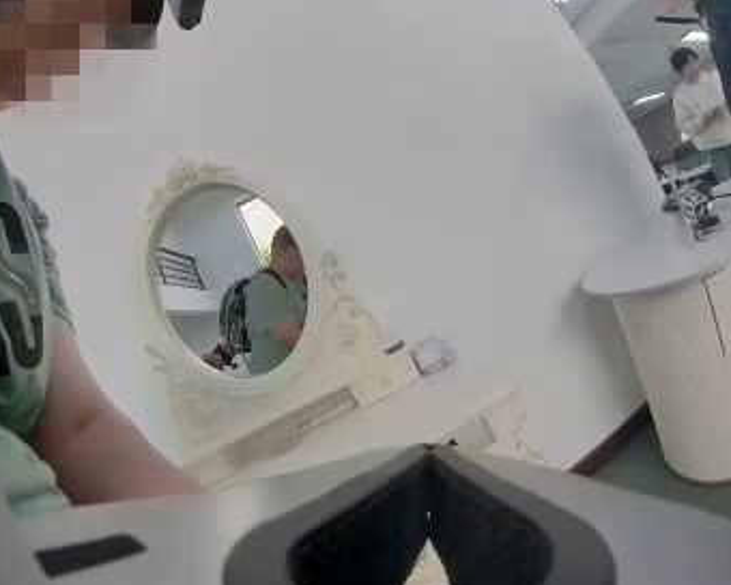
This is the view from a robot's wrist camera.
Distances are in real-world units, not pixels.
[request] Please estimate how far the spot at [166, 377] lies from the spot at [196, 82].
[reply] Approx. 36.6in.
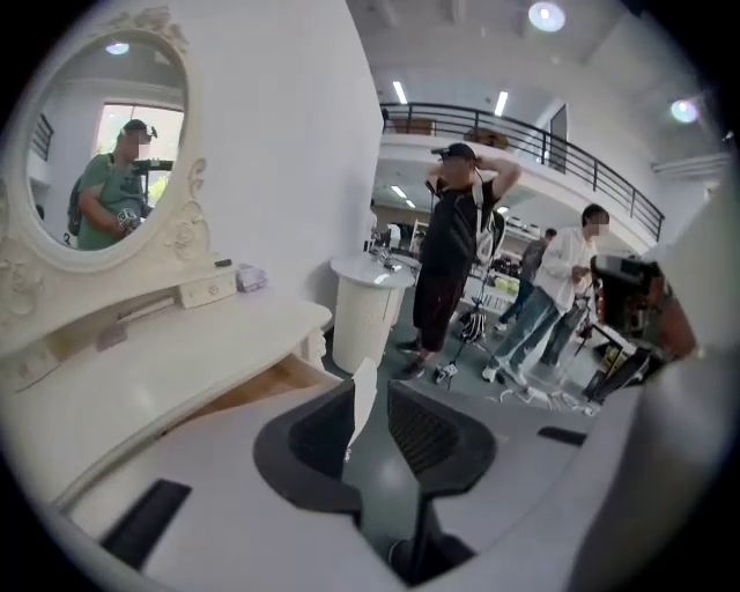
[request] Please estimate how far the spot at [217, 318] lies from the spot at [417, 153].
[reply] Approx. 158.1in.
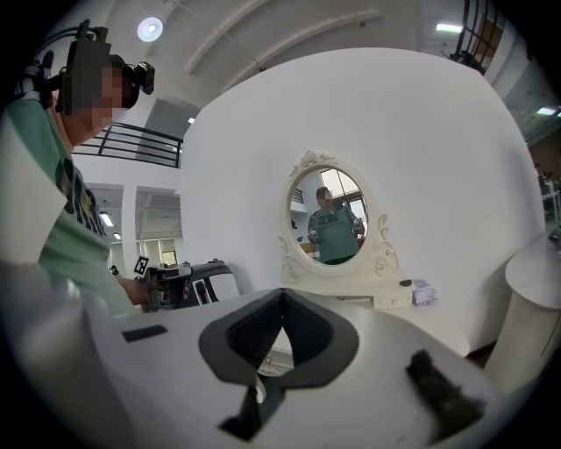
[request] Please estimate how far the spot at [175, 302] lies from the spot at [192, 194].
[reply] Approx. 71.6in.
